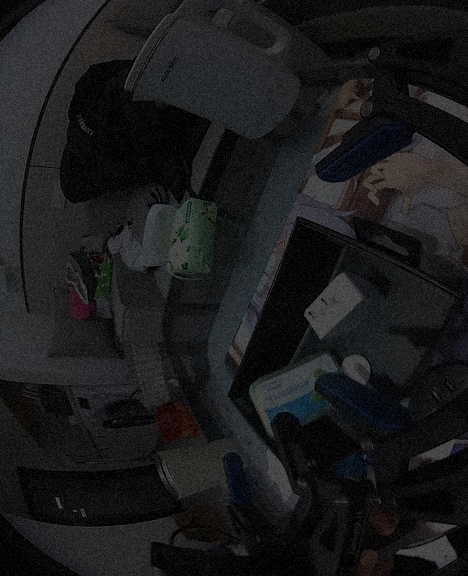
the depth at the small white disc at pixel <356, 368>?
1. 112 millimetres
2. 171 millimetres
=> 2. 171 millimetres
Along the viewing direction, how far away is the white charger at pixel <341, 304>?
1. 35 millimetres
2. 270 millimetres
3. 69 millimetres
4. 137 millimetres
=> 4. 137 millimetres
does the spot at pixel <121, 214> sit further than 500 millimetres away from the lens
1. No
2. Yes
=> 2. Yes
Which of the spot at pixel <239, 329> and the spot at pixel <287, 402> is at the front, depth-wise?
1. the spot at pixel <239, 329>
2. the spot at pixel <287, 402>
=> 2. the spot at pixel <287, 402>
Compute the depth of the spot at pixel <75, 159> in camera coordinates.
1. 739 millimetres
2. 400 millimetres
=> 1. 739 millimetres
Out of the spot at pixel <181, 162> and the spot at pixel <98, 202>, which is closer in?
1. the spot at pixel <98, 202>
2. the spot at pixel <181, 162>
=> 2. the spot at pixel <181, 162>
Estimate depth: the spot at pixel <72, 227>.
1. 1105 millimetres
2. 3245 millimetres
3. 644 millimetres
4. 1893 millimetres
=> 1. 1105 millimetres
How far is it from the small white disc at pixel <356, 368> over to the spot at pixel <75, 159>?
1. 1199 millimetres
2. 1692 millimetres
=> 1. 1199 millimetres
